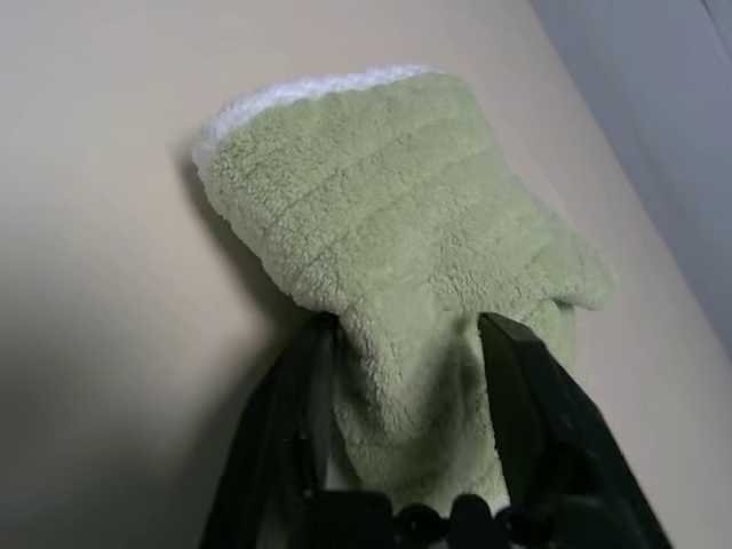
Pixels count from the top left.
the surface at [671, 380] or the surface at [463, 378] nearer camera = surface at [463, 378]
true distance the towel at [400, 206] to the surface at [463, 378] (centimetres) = 5
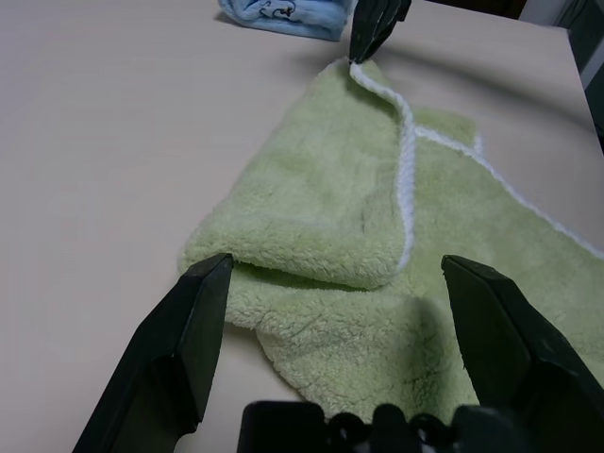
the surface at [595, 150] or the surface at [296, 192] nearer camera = surface at [296, 192]
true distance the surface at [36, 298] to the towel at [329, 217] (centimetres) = 13
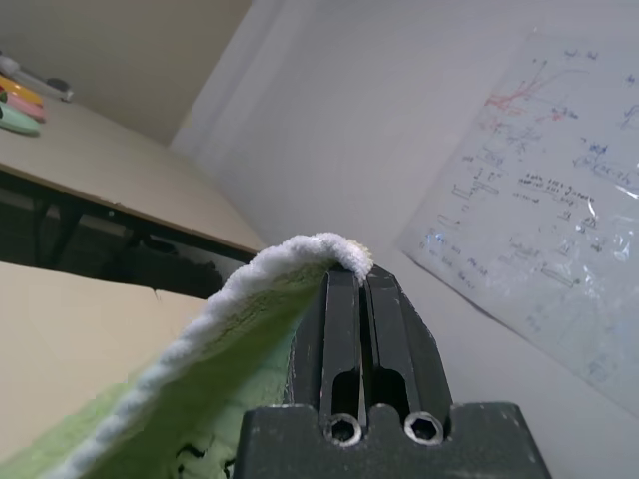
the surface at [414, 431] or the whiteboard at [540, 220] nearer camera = surface at [414, 431]
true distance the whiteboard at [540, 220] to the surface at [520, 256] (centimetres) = 13
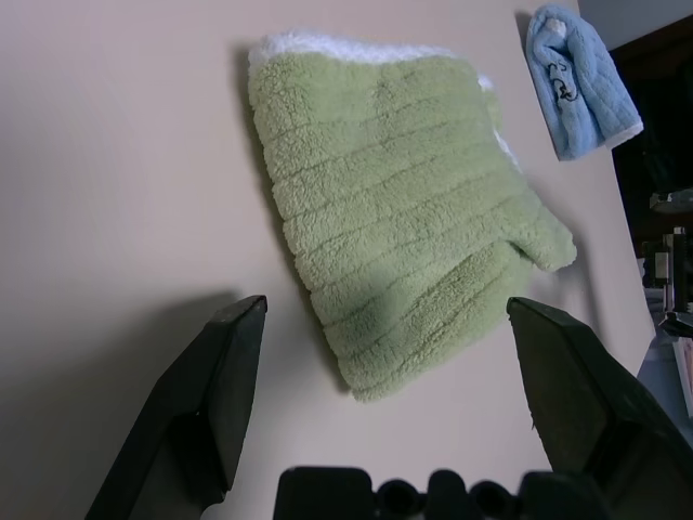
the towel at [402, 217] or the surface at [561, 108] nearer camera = towel at [402, 217]
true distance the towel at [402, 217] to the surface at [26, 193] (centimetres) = 11
